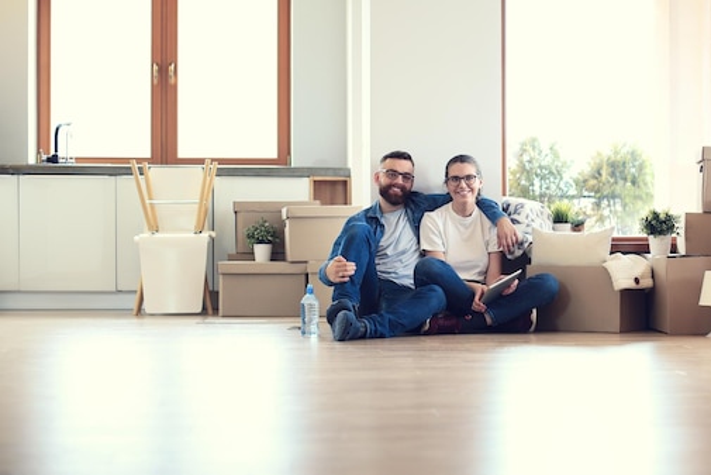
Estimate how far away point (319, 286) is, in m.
6.090
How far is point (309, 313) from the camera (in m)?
5.043
